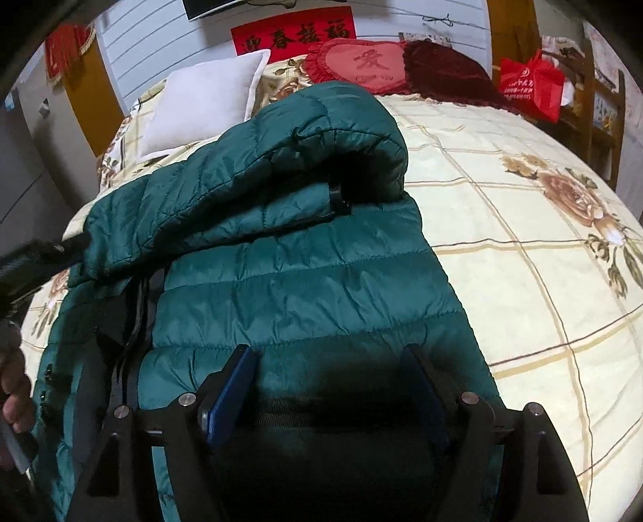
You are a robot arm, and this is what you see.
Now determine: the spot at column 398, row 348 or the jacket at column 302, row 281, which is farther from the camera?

The jacket at column 302, row 281 is farther.

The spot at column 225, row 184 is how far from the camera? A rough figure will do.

Somewhere near 0.14 meters.

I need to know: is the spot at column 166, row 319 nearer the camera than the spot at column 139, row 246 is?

Yes.

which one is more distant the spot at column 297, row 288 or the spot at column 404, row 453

I'd go with the spot at column 297, row 288.

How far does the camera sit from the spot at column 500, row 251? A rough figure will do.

Roughly 0.16 meters from the viewpoint.

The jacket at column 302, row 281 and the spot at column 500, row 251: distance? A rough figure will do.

Close to 0.16 meters.

